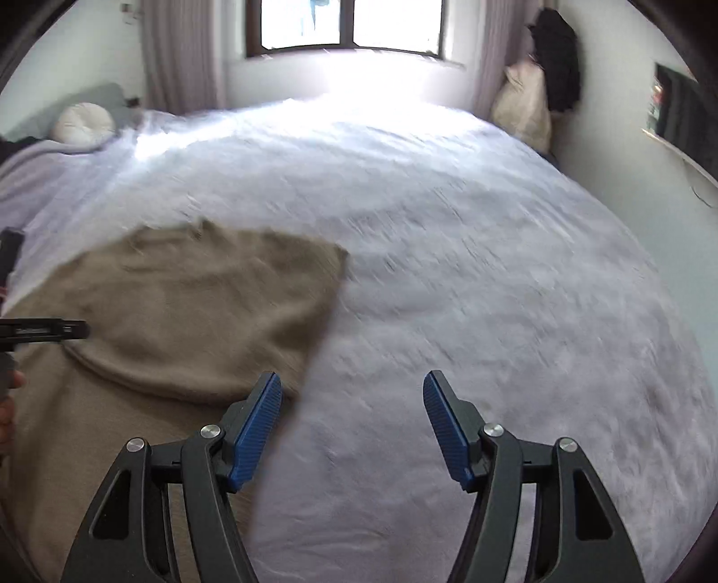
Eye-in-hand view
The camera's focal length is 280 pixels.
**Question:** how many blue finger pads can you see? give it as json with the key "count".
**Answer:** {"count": 2}

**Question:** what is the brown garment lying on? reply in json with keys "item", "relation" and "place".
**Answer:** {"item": "brown garment", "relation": "on", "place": "bed"}

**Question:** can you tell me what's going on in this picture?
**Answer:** a gripper with two blue-padded fingers is held over a bed with a pale grey cover and a brown garment laid out on it, with a bright window at the back of the room.

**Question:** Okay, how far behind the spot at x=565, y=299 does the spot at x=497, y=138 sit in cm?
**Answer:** The spot at x=497, y=138 sits 47.4 centimeters further back.

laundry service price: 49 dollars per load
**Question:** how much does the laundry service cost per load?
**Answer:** 49 dollars

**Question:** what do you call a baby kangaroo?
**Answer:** a joey

